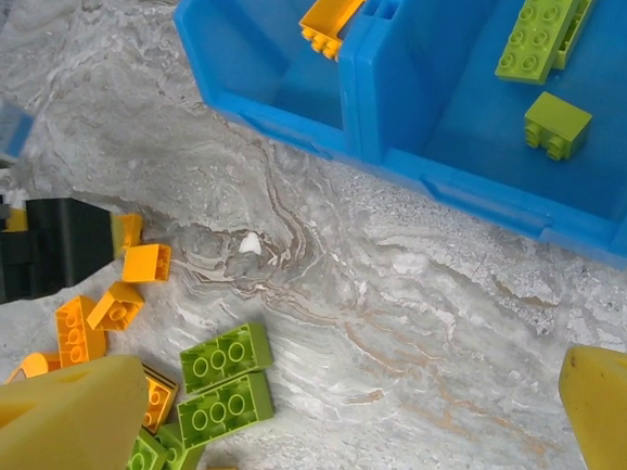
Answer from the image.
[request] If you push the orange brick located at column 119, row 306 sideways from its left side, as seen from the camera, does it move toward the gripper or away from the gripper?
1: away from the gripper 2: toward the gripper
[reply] 2
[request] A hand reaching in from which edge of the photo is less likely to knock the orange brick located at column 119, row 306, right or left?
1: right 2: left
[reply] 1
